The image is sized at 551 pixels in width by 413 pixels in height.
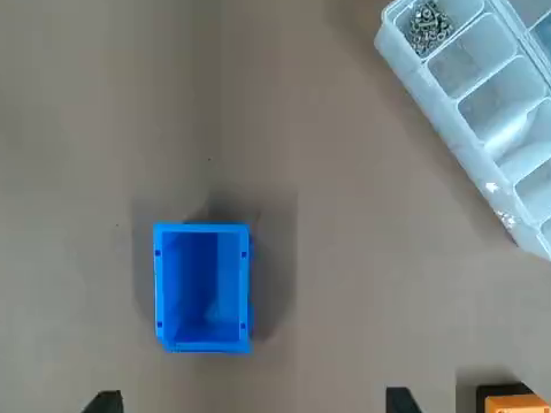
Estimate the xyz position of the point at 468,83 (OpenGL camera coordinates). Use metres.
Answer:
(0.235, 0.149, -0.545)

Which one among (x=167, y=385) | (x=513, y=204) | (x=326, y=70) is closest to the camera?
(x=513, y=204)

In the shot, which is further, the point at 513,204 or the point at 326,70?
the point at 326,70

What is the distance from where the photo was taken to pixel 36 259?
617 mm

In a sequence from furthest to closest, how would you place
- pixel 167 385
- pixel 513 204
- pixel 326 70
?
1. pixel 167 385
2. pixel 326 70
3. pixel 513 204

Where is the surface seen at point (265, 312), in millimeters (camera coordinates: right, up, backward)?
(-14, -147, -609)

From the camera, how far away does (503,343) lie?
1.966 feet

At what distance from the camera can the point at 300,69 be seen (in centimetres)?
58.3

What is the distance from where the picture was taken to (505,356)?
600mm

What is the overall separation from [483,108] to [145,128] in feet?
1.43

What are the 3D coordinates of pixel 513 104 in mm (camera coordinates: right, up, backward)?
(287, 123, -538)

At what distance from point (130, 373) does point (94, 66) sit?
1.386 ft

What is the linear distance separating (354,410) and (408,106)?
42.5 centimetres

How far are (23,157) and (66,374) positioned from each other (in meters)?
0.31

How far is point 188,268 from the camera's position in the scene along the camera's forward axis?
60.6 centimetres

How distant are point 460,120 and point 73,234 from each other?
0.51 meters

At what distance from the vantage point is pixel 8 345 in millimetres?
628

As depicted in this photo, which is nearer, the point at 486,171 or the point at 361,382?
the point at 486,171

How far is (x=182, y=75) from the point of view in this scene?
0.59 meters

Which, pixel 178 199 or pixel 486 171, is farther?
pixel 178 199

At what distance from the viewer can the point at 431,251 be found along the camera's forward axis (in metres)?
0.59

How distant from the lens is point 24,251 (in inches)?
24.26

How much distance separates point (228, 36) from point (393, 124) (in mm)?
241
